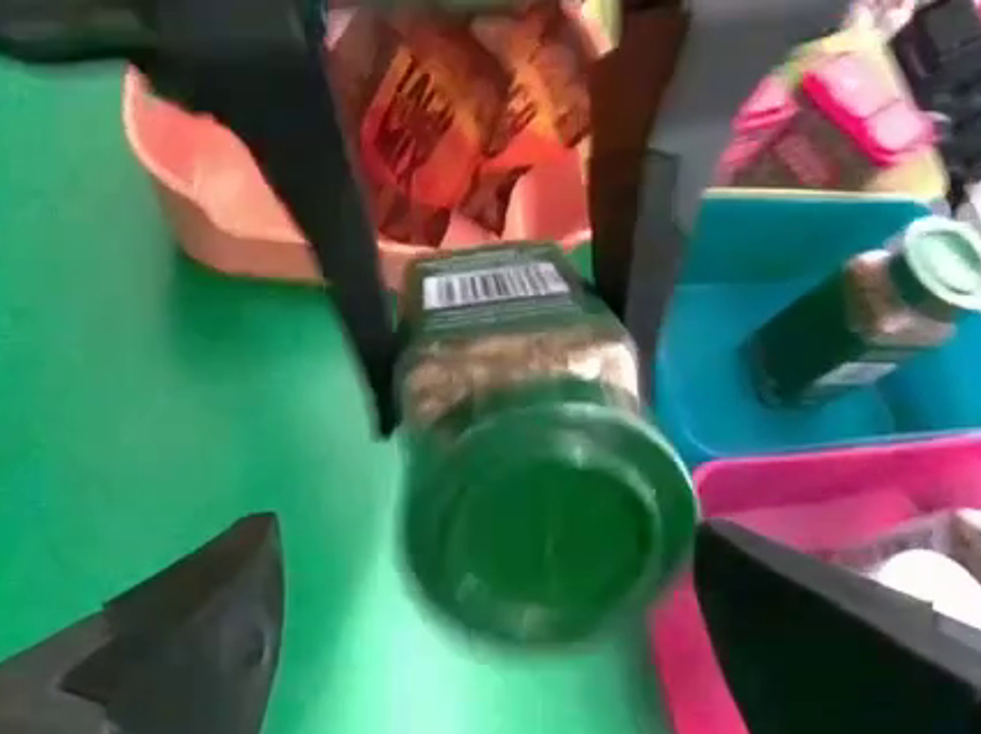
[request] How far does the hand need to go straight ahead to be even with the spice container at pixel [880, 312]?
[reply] 22.4 cm.
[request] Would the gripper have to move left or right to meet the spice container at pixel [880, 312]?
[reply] Right.
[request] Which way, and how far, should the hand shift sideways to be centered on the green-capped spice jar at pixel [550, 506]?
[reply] 0.7 cm to the right.
